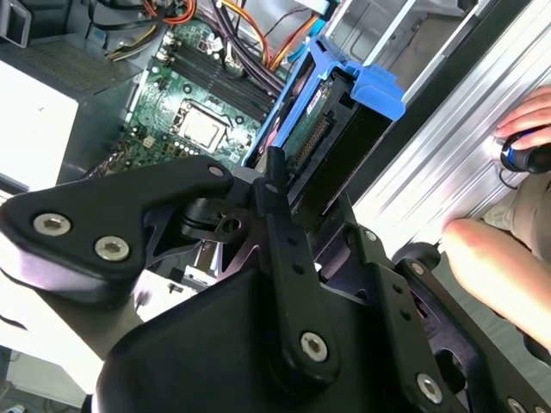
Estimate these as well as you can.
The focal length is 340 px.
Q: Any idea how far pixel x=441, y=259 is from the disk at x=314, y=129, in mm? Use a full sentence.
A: As the crow flies, pixel x=441, y=259 to the disk at x=314, y=129 is 518 millimeters.
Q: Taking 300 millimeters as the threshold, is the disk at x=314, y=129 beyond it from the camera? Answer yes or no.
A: No.
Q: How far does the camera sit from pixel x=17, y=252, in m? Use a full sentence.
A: Pixel x=17, y=252 lies at roughly 0.061 meters from the camera.
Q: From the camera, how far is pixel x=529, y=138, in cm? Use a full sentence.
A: The z-distance from the camera to pixel x=529, y=138 is 40.7 centimeters.
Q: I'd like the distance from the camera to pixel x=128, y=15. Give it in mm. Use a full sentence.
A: The camera is separated from pixel x=128, y=15 by 388 millimeters.
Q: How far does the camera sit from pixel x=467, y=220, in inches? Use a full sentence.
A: The range from the camera to pixel x=467, y=220 is 19.8 inches.
